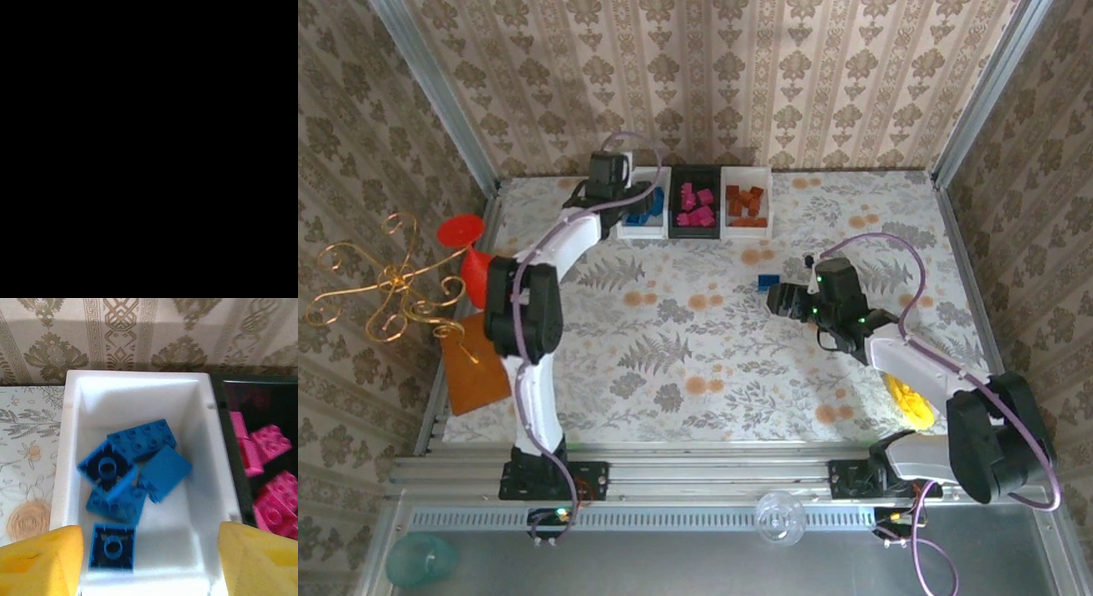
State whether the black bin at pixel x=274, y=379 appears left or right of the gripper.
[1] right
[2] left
[1]
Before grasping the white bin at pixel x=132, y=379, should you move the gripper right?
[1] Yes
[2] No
[2]
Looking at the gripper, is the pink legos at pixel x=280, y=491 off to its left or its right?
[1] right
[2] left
[1]
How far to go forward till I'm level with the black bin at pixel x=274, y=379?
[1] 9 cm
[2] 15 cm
[2]
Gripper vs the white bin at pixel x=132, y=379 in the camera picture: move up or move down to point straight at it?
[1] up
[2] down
[1]
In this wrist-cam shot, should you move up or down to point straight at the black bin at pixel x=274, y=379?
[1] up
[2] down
[1]
